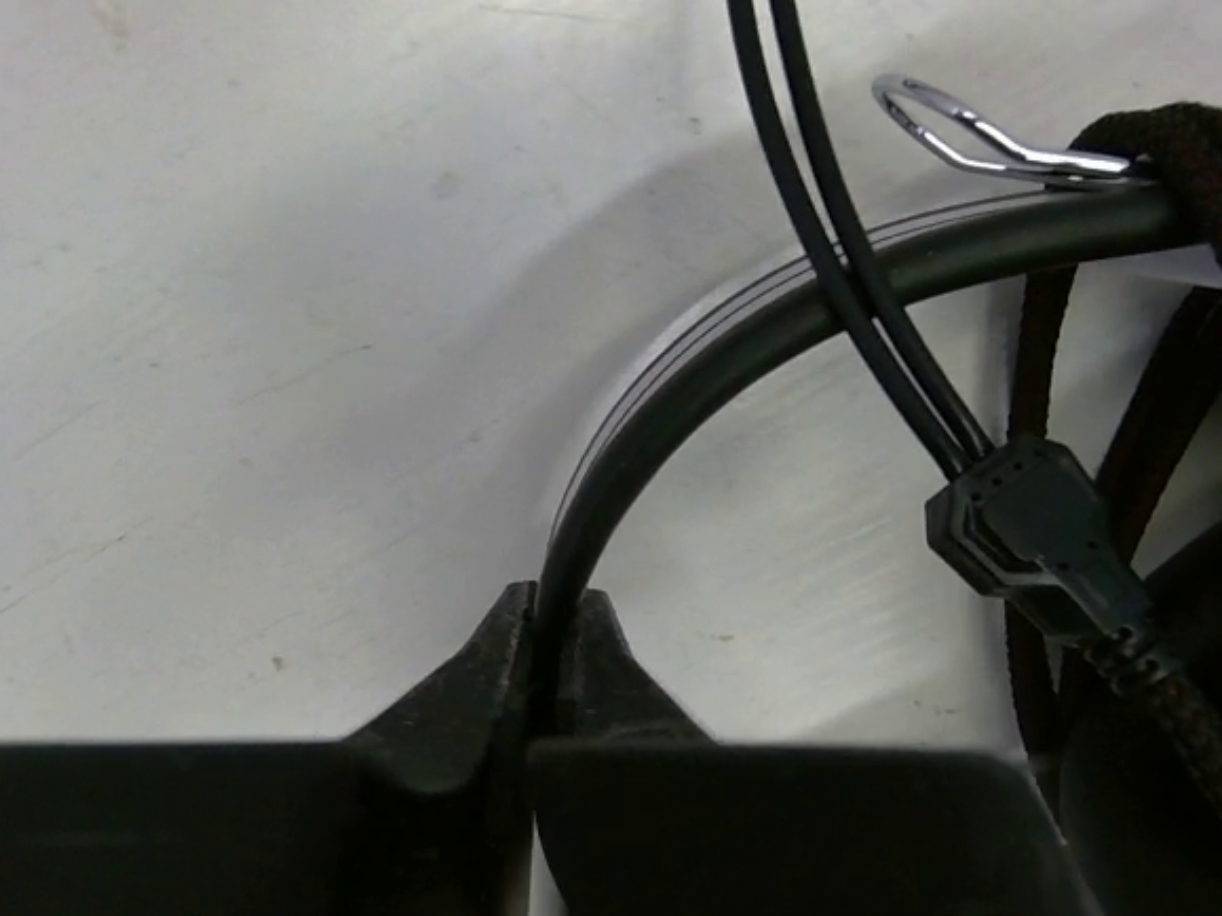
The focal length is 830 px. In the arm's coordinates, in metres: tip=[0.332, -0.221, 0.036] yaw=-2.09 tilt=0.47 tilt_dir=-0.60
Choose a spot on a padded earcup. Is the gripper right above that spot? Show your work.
Padded earcup: at (1176, 887)
Going straight down, the gripper lands at: (560, 564)
Offset right in the picture ≈ 0.104 m
Offset up in the picture ≈ -0.039 m
Picture right, in the arm's axes = (cos(yaw), sin(yaw)) = (cos(-2.09), sin(-2.09)) = (-0.496, -0.868)
Picture up, in the arm's axes = (-sin(yaw), cos(yaw)) = (0.868, -0.496)
Move = offset right × picture right + offset up × picture up = 0.104 × (-0.496, -0.868) + (-0.039) × (0.868, -0.496) = (-0.085, -0.071) m
New position = tip + move = (0.332, -0.221) + (-0.085, -0.071) = (0.247, -0.292) m
Distance to move = √((-0.085)² + (-0.071)²) = 0.111 m
Lined up (within 0.02 m)? 0.111 ≥ 0.02, so no
